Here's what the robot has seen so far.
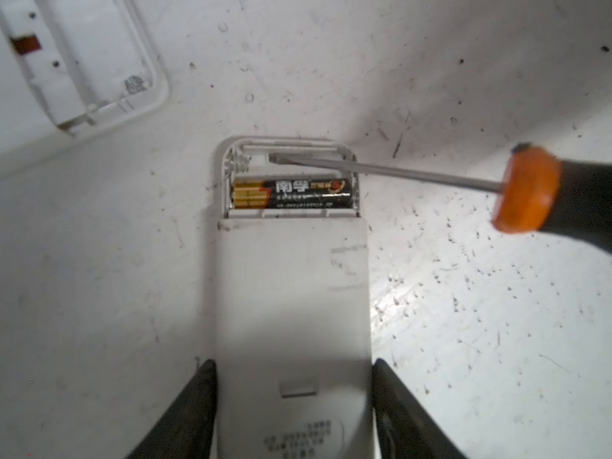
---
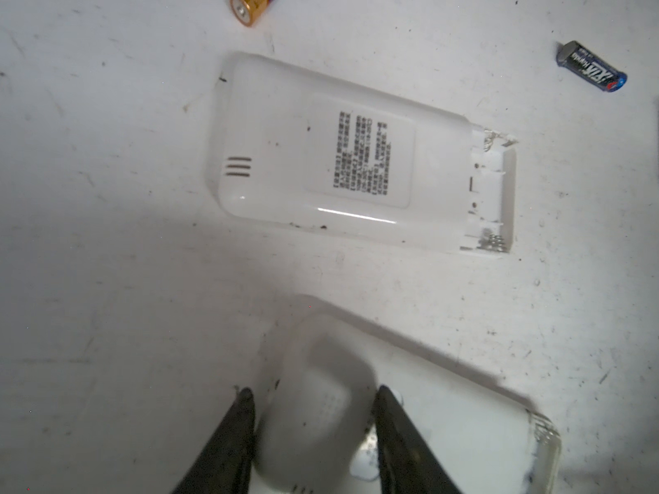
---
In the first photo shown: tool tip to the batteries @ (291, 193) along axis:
1 in.
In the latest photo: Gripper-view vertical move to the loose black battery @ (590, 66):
Up.
